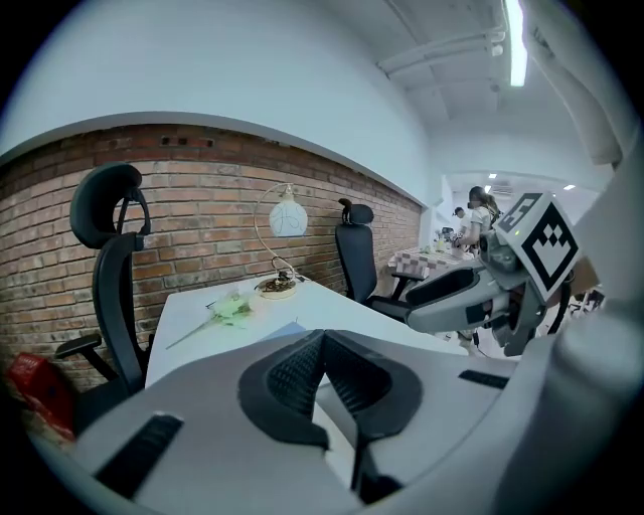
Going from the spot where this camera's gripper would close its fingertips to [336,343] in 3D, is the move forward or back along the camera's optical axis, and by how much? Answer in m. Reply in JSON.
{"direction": "back", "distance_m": 0.020}

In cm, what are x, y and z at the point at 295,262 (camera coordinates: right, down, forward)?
(-16.4, 3.2, 86.8)

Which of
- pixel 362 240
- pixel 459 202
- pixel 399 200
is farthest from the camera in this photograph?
pixel 459 202

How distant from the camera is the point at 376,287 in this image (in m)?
1.664

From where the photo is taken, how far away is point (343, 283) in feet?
3.981

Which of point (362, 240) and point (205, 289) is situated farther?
point (362, 240)

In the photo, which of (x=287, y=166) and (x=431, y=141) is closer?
(x=287, y=166)

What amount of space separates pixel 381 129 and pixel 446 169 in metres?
1.998

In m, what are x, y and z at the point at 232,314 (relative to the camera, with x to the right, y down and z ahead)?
(-0.243, 0.155, 0.357)

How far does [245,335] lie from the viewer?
319 millimetres

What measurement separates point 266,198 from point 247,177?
0.134 m

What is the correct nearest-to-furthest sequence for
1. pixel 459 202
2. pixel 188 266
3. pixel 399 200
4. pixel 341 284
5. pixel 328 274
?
1. pixel 188 266
2. pixel 328 274
3. pixel 341 284
4. pixel 399 200
5. pixel 459 202

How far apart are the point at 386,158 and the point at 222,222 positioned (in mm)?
1331

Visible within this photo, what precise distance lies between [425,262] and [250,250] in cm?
146.4

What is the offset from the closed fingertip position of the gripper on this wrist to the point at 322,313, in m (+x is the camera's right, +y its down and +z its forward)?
(-0.011, 0.117, 0.329)

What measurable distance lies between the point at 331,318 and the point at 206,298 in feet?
1.471

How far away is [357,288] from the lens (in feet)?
2.830

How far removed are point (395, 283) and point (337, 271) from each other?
2.979 feet

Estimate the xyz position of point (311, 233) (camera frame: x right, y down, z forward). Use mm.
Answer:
(-74, -138, 909)

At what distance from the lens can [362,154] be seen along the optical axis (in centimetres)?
90.7

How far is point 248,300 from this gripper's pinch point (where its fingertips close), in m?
0.342

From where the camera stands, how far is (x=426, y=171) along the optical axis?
2.016 m

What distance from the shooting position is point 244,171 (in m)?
0.589

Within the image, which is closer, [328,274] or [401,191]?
[328,274]

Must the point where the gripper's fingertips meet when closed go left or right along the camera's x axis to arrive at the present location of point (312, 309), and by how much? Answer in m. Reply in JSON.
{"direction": "left", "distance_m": 0.043}

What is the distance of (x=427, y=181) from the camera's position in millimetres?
2099

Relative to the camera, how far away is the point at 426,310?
0.128 metres
